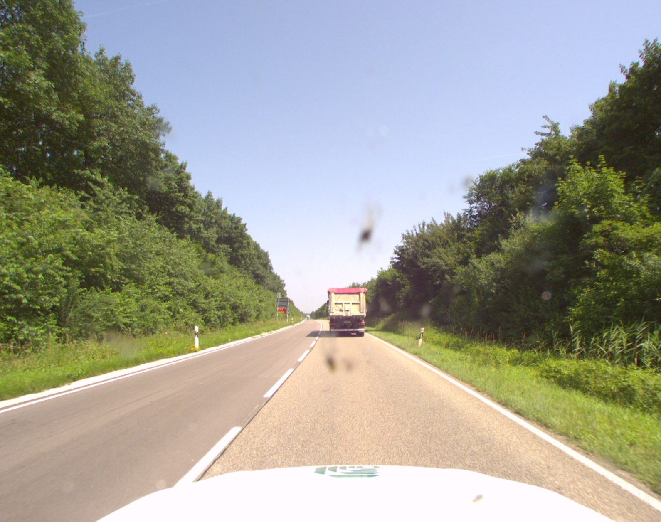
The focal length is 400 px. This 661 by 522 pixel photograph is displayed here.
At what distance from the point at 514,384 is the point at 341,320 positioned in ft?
64.0

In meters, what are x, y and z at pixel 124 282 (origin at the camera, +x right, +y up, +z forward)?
(-11.05, -1.24, 22.02)

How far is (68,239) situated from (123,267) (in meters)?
6.72

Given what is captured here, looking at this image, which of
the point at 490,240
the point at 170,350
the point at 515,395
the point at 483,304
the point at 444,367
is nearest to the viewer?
the point at 515,395

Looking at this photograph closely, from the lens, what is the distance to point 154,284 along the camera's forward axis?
75.2 feet

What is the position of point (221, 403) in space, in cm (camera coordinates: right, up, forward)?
(-188, -245, 680)

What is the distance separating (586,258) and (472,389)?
32.2 feet

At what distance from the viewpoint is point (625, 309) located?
10501 millimetres

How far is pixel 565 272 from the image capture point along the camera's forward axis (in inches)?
591

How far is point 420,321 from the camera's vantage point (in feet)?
106

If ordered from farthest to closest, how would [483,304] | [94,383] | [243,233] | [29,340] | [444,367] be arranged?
[243,233], [483,304], [29,340], [444,367], [94,383]

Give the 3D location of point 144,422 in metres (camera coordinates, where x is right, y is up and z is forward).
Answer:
(-2.71, -2.32, 5.69)

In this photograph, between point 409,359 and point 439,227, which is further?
point 439,227

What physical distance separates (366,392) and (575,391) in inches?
162

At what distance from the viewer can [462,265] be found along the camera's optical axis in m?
26.9

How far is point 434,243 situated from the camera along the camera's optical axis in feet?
106

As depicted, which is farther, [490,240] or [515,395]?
[490,240]

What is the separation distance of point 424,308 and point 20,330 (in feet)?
95.8

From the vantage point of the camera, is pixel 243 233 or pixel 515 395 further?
pixel 243 233

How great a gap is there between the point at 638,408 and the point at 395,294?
42290mm

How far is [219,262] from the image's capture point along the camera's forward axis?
159ft

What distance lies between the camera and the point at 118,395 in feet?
24.9

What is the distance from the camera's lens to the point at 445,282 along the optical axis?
29.0m
